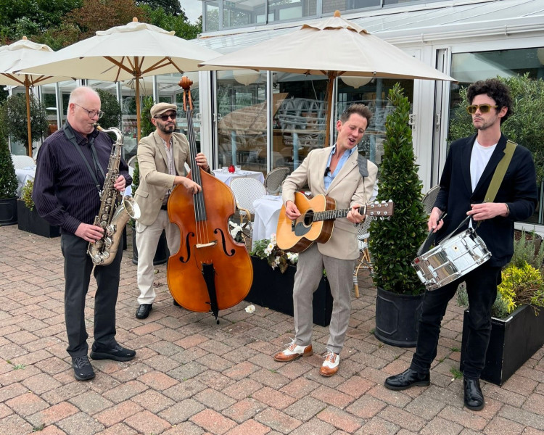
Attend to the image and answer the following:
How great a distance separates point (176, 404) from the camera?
3.33 m

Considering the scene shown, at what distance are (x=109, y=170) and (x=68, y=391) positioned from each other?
151cm

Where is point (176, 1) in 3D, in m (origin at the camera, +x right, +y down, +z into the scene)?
(-6.89, -15.58, 38.00)

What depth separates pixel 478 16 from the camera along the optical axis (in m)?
6.71

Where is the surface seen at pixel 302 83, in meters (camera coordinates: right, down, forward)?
(0.51, -2.23, 8.72)

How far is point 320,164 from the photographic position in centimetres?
370

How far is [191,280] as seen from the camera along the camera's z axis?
4.39m

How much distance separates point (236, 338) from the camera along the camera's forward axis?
4348 mm

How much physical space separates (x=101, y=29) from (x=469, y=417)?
66.2 ft

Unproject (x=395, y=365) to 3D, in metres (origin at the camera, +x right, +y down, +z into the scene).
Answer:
(0.91, 1.09, 3.88)

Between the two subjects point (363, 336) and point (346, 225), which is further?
point (363, 336)

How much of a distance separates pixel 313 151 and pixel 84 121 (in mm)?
1582

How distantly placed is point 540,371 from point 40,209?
3.65 m

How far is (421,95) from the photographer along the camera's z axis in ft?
23.6

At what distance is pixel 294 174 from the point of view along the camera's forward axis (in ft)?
12.7

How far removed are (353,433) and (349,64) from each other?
9.53 feet

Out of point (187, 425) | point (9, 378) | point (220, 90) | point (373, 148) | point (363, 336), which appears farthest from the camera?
point (220, 90)

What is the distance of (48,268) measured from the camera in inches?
248

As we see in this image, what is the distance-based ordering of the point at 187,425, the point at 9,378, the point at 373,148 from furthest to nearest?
the point at 373,148
the point at 9,378
the point at 187,425

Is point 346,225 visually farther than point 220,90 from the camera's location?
No

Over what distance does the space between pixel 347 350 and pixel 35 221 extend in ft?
19.0

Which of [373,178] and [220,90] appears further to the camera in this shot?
[220,90]

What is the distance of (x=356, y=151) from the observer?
3.63 m
